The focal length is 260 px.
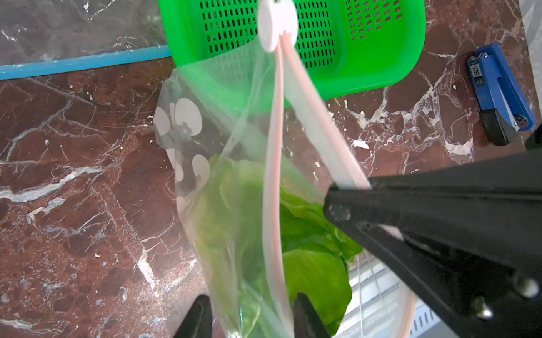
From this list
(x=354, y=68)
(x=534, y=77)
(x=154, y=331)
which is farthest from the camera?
(x=534, y=77)

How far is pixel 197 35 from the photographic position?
0.944 ft

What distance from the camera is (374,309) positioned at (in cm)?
38.9

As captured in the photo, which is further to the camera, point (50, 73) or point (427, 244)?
point (50, 73)

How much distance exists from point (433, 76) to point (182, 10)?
39.4 cm

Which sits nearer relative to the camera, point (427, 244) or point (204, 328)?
point (204, 328)

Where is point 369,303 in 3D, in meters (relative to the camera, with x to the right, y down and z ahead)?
(0.140, 0.181, 0.387)

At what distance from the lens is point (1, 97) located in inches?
9.11

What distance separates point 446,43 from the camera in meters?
0.431

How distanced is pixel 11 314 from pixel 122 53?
0.270 meters

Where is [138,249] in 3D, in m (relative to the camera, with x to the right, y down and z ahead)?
(-0.148, 0.083, 0.279)

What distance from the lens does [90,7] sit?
253 mm

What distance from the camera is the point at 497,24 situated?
472 millimetres

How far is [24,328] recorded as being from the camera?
244 mm

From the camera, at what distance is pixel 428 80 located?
0.419m

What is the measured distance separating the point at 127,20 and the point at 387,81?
28.0cm

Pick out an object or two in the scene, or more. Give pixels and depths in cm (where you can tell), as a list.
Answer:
- green basket (410,33): 28.3 cm
- white slider (276,22): 8.4 cm
- zip bag (206,156)

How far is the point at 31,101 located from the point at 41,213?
105mm
